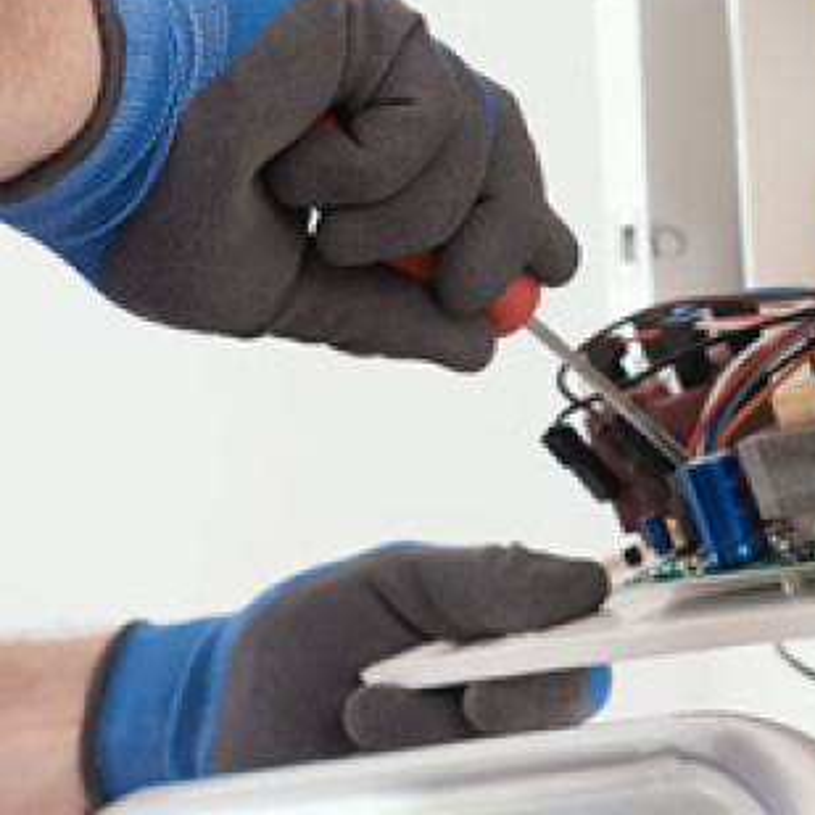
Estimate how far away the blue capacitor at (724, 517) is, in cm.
158.4
